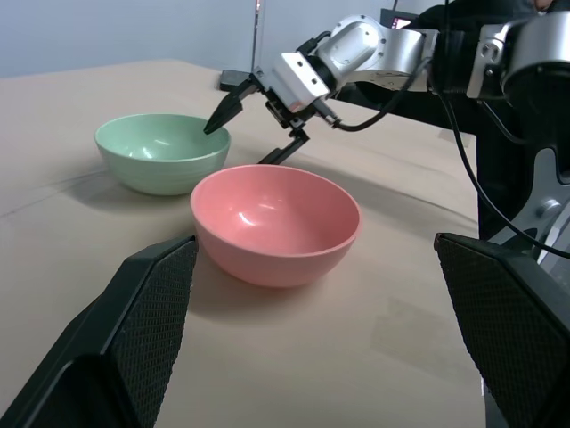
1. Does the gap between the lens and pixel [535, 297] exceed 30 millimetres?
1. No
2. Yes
2. Yes
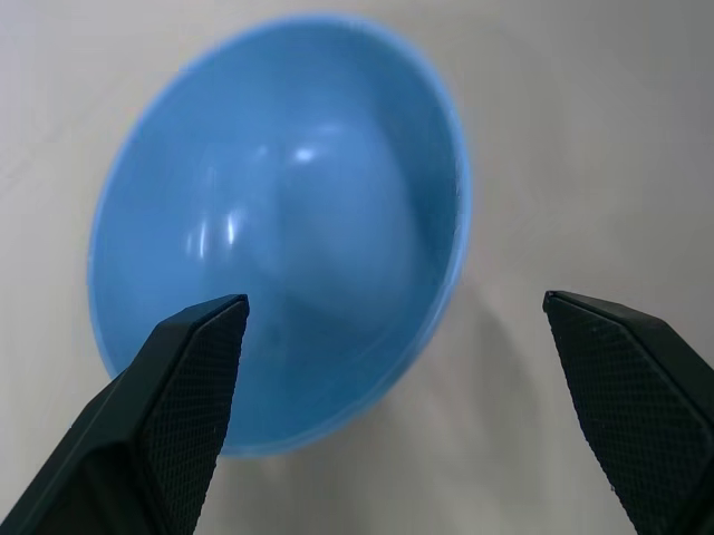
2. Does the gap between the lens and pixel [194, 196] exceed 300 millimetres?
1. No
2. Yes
1. No
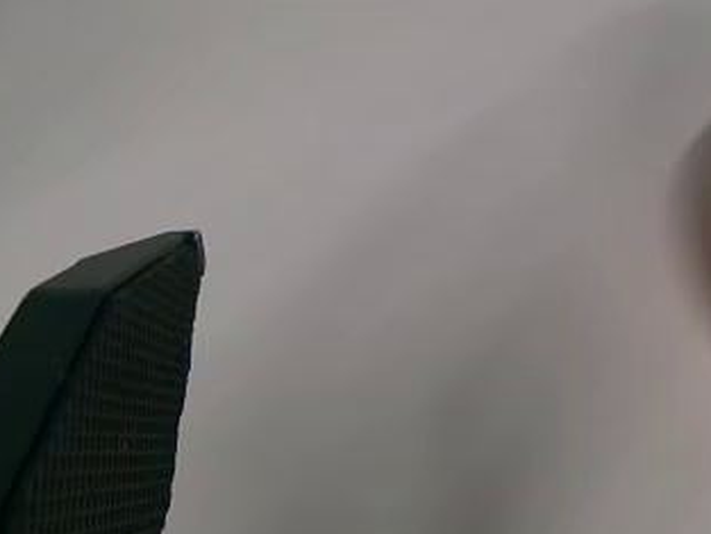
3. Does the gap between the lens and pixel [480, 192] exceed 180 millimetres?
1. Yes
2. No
1. Yes
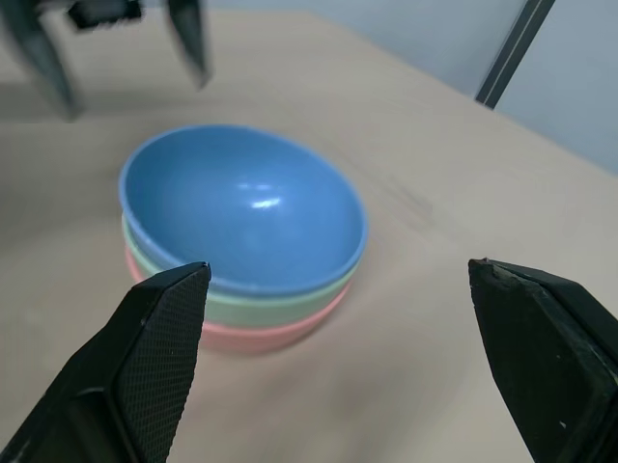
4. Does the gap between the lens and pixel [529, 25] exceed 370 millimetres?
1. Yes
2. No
1. Yes
